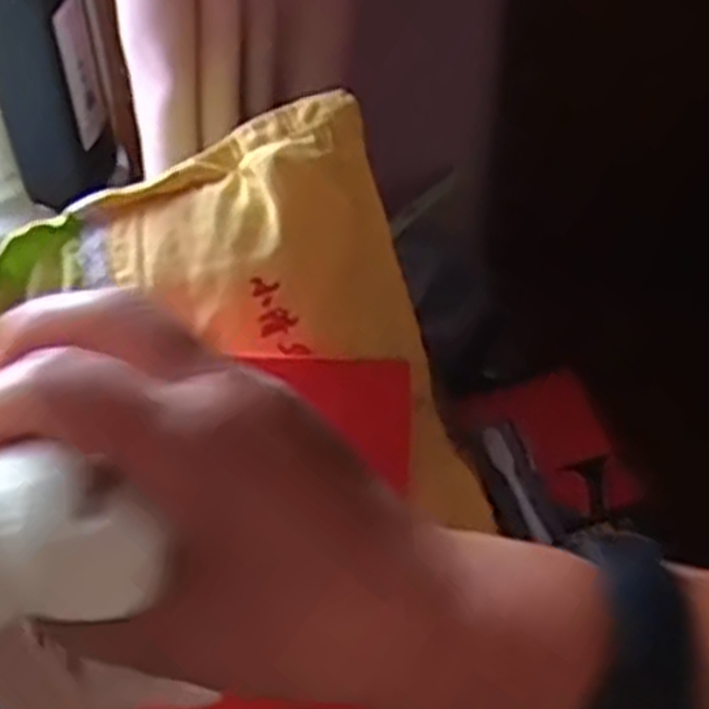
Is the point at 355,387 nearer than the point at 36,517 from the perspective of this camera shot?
No

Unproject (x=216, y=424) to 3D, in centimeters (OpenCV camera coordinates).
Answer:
(-3.3, 1.7, 25.6)

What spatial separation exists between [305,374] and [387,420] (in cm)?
4.6

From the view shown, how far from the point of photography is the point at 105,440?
25.1cm

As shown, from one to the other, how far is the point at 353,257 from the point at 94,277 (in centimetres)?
11.7

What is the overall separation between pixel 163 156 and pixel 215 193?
3.65 inches

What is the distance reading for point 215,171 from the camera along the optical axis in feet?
1.51

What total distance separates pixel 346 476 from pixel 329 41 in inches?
12.42

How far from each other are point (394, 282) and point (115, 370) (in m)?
0.24

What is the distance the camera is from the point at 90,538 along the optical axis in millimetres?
250

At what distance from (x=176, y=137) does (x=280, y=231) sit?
0.11 m

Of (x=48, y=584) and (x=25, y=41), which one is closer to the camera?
(x=48, y=584)

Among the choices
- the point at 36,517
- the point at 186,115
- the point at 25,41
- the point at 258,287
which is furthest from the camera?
the point at 25,41

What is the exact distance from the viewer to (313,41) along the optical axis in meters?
0.52

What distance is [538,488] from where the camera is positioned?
0.61m

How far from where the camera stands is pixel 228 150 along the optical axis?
46.4 cm

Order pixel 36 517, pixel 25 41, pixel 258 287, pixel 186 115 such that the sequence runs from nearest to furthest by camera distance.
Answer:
pixel 36 517 < pixel 258 287 < pixel 186 115 < pixel 25 41

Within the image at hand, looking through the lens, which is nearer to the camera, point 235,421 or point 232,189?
point 235,421

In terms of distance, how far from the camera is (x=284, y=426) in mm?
270

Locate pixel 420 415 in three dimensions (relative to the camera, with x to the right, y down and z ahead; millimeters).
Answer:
(31, 29, 494)

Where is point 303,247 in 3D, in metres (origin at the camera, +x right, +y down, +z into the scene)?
(-0.022, -0.046, 0.455)

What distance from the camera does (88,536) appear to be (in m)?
0.25

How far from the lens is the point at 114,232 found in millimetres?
474
